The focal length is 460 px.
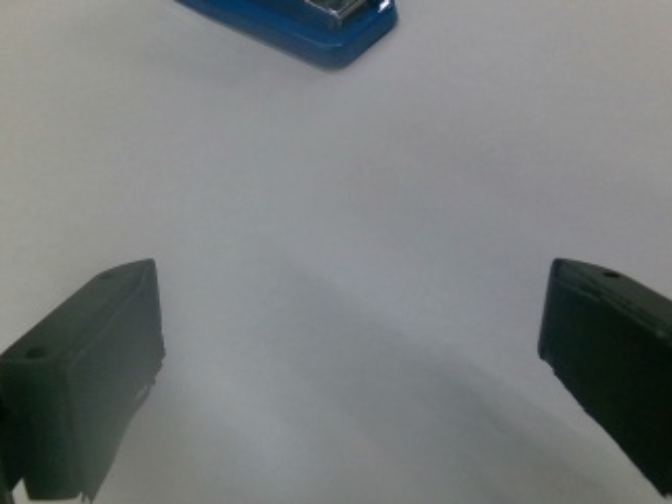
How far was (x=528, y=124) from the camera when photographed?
0.177 metres

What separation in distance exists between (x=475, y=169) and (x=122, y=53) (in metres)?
0.181

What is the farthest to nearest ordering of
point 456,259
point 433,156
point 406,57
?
1. point 406,57
2. point 433,156
3. point 456,259

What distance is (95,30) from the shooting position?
235mm

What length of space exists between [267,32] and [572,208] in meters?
0.150

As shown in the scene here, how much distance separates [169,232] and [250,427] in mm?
78

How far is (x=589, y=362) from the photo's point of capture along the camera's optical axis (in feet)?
0.268

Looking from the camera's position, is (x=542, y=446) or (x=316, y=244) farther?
(x=316, y=244)

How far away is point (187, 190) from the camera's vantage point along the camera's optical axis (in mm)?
175

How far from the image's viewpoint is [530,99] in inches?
7.23

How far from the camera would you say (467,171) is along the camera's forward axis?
0.169 meters

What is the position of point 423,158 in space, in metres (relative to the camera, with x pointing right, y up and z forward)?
(0.032, 0.035, 0.173)

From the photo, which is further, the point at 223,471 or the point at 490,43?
the point at 490,43

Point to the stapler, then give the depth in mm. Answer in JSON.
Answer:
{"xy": [292, 24], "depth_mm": 203}

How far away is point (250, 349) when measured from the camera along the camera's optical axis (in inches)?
5.58

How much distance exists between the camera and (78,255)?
0.164m

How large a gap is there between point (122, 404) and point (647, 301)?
0.286 ft

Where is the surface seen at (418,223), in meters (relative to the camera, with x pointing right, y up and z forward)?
(0.028, 0.010, 0.160)
